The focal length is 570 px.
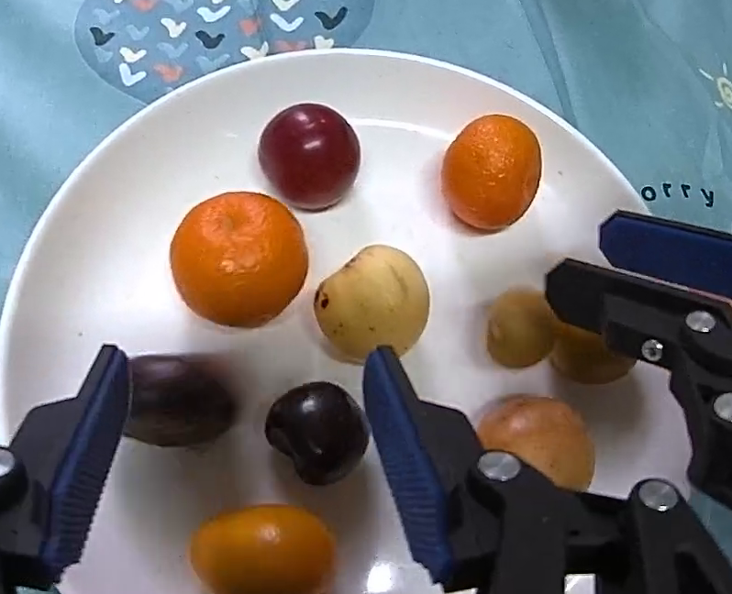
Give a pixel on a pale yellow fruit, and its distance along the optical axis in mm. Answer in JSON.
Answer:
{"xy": [372, 302], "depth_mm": 178}

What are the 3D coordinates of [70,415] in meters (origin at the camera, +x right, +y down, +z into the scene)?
(-0.050, 0.022, 0.088)

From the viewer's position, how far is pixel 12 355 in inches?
6.02

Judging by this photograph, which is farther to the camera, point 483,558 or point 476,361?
point 476,361

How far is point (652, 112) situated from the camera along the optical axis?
0.939ft

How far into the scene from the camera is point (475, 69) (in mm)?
275

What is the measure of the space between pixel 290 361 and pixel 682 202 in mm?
219

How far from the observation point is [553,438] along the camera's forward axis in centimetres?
16.9

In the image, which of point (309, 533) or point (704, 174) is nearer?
point (309, 533)

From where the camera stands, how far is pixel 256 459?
182 mm

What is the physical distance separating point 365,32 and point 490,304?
0.522ft

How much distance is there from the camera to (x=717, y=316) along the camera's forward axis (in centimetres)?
11.0

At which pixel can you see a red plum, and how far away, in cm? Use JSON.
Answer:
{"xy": [308, 155], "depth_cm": 19.6}

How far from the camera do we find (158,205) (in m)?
0.201

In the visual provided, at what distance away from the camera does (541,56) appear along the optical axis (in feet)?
0.942

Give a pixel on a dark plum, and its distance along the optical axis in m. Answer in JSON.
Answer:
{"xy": [318, 431], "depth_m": 0.167}

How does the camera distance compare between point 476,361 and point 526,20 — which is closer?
point 476,361

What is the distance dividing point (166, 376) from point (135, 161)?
0.276 ft

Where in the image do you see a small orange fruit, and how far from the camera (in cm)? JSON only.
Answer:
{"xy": [263, 560], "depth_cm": 14.0}

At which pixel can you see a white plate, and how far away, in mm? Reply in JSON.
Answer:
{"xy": [60, 291], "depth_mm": 173}

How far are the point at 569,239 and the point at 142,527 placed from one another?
0.199 meters

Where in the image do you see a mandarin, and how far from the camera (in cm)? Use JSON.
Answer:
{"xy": [238, 257], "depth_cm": 17.0}

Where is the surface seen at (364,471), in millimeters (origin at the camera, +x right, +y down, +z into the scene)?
(1, 60, 188)
